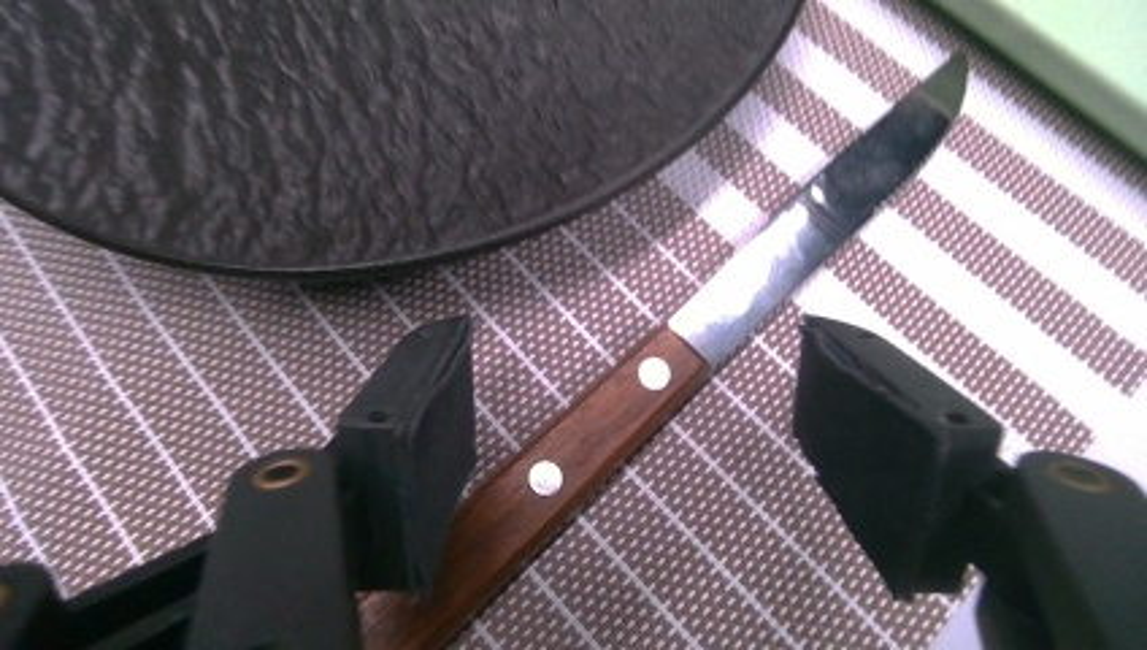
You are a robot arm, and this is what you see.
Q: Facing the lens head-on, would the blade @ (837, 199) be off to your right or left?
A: Left
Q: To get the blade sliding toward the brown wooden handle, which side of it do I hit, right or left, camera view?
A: Right
